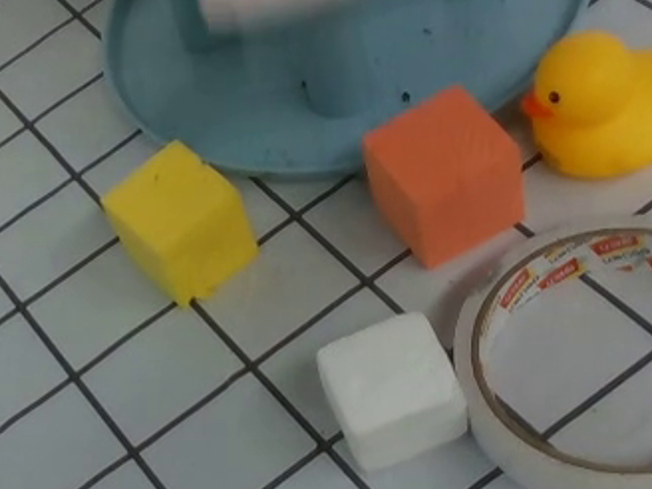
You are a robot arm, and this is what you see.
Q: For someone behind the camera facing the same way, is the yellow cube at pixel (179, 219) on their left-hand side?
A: yes
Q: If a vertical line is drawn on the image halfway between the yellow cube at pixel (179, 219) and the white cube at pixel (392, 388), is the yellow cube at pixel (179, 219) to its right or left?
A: left
